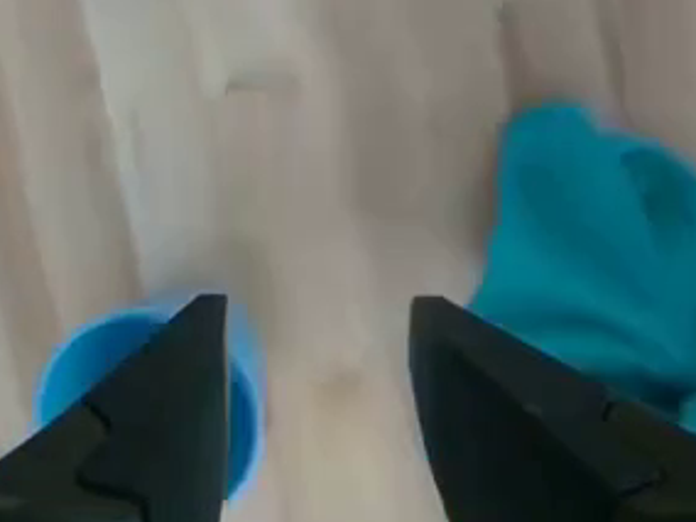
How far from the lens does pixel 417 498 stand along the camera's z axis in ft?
1.23

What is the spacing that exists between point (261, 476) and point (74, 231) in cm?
14.2

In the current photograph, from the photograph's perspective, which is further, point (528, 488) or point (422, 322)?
point (422, 322)

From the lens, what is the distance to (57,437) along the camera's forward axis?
0.07 m

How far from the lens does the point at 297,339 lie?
36.8cm

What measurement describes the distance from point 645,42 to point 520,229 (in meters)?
0.10

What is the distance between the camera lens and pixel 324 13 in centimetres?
34.4

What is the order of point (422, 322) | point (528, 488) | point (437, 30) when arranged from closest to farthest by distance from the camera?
point (528, 488) < point (422, 322) < point (437, 30)

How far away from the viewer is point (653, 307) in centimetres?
30.6

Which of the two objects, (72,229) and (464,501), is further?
(72,229)

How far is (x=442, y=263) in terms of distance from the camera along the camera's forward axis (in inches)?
14.26

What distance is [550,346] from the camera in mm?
325

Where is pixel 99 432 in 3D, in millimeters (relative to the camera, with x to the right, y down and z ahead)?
(-21, 14, 67)

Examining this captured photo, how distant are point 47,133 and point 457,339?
1.000 feet

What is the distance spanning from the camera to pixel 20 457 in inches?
2.47

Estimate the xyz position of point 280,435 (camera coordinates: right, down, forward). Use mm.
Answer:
(-32, 79, 372)

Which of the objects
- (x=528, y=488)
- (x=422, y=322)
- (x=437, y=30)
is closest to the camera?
(x=528, y=488)

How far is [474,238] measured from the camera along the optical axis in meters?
0.36

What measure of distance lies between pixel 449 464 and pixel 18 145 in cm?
31.2

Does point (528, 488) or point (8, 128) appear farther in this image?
point (8, 128)

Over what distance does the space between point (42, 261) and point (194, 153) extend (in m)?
0.09

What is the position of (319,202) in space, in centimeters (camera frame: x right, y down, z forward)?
(-1.4, -2.7, 35.8)

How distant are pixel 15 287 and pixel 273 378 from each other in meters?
0.13
